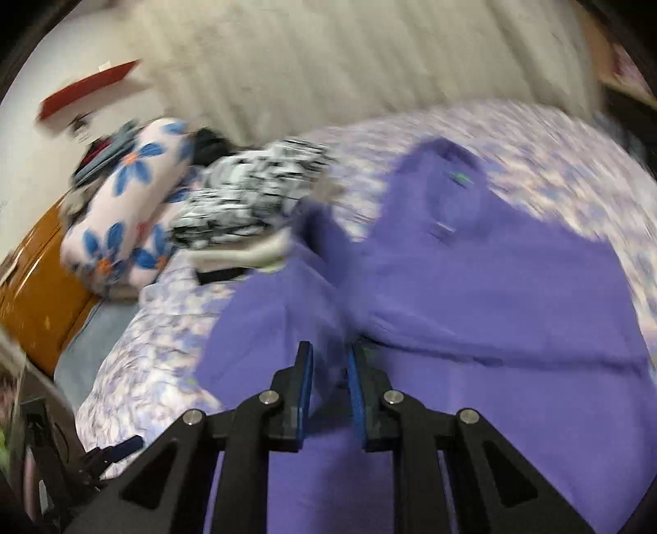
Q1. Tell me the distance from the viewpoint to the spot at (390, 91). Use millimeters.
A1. 940 mm

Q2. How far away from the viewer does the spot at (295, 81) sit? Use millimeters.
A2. 979 mm

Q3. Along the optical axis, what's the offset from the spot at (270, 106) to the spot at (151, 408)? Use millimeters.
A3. -813 mm

